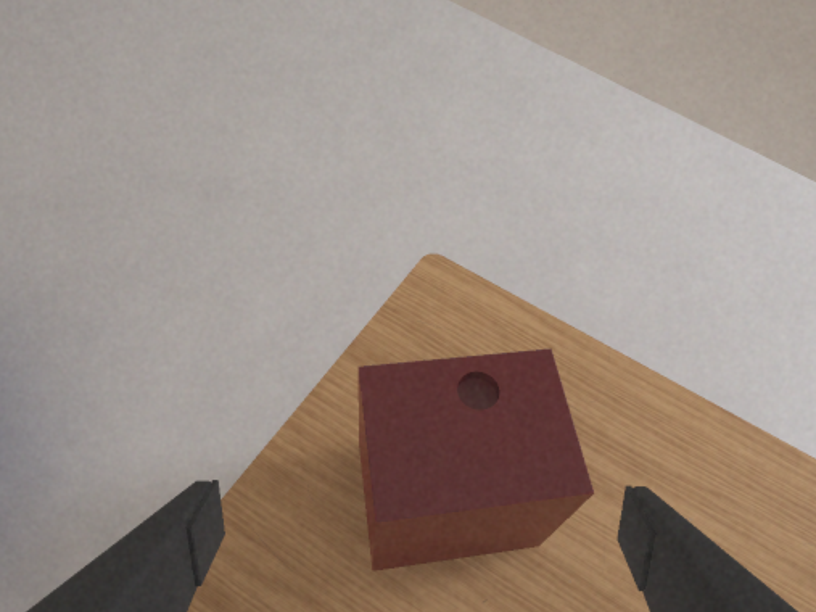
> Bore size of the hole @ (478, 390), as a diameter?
0.6 inches
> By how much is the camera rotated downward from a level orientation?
55°
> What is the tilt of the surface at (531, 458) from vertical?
90°
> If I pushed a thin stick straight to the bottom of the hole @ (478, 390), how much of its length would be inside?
0.2 inches
